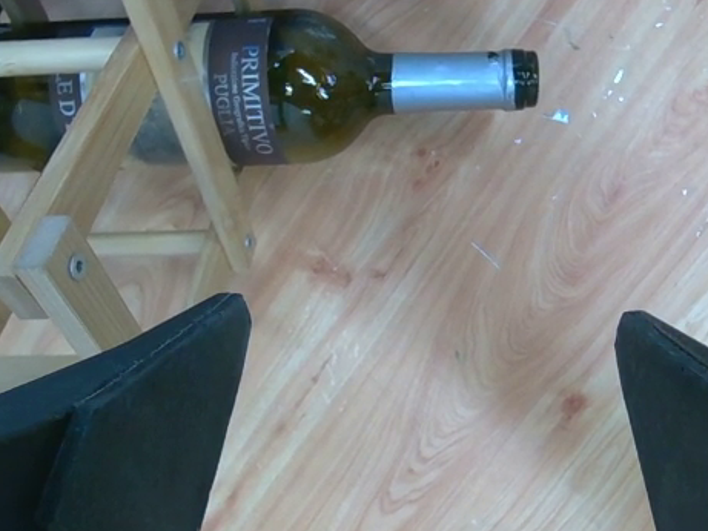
Question: Locate the wine rack and estimate the distance from the camera (inches).
Answer: 145,26, 9 inches

Question: From the tips of the fingers, how far forward along the approach axis is the wine bottle seen at 291,89? [inches] Round it.
Answer: Roughly 6 inches

